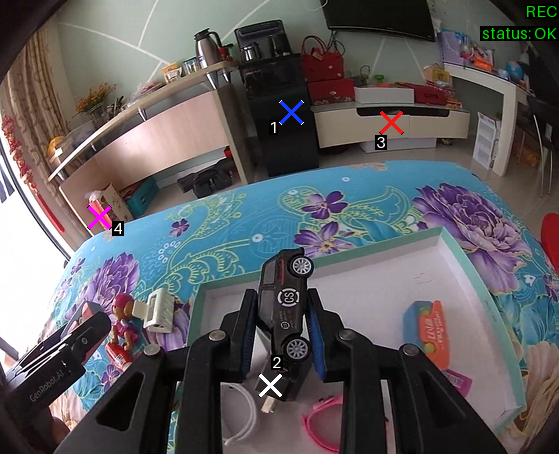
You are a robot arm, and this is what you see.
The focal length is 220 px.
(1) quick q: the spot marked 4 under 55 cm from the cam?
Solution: no
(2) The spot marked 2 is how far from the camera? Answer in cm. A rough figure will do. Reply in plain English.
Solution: Depth: 13 cm.
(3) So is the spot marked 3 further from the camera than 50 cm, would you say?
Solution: yes
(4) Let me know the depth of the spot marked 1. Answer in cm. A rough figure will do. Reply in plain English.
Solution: It's roughly 101 cm from the lens.
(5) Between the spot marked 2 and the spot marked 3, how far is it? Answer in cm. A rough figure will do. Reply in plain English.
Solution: Estimated: 144 cm.
